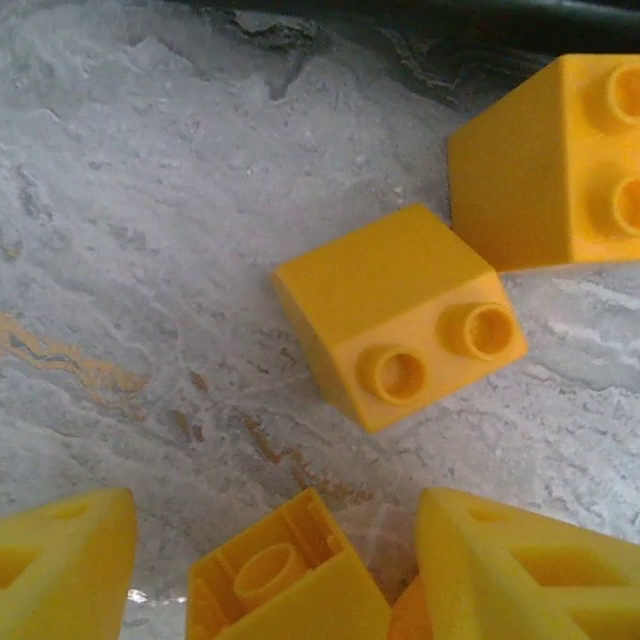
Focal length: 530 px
> Which way in the image would the yellow lego seen at x=568, y=174 need to slide to cover the yellow brick seen at x=292, y=592, right or left?
left
> Turning the picture a quarter turn counterclockwise, is the yellow brick seen at x=292, y=592 then below or above the yellow lego seen at x=568, y=174?
below
